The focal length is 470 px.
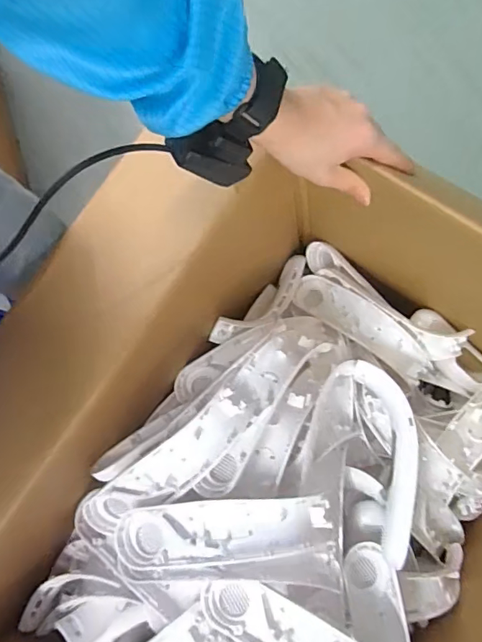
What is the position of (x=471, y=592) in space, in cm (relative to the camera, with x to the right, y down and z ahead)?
(25.8, 30.4, 53.1)

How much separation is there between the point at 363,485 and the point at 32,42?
455 millimetres

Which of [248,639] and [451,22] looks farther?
[451,22]

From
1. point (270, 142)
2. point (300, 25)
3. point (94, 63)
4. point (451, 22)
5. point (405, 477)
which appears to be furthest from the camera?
point (300, 25)

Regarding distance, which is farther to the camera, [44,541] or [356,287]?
[356,287]

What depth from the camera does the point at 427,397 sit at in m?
0.635

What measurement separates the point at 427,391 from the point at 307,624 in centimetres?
35.6

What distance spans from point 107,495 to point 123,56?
37.8 centimetres

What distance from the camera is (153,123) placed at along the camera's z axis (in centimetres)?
31.3

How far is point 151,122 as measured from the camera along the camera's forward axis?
31.4 cm

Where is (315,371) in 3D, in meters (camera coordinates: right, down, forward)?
(0.084, 0.058, 0.539)

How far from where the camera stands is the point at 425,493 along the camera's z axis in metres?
0.509

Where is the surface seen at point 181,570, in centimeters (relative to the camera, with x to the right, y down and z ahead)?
(-5.2, 22.0, 41.7)

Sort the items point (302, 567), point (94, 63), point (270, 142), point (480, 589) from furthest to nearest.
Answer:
point (480, 589), point (302, 567), point (270, 142), point (94, 63)

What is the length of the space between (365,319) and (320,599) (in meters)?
0.314

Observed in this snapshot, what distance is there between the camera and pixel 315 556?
1.408 feet

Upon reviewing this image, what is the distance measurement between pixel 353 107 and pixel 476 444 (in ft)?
1.263

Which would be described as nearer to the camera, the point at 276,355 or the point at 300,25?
the point at 276,355

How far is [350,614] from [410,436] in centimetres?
19.5

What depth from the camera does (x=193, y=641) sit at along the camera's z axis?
41.2 centimetres

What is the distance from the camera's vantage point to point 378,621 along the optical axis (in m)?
0.470

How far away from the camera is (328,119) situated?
14.90 inches

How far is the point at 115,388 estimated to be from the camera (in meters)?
0.426
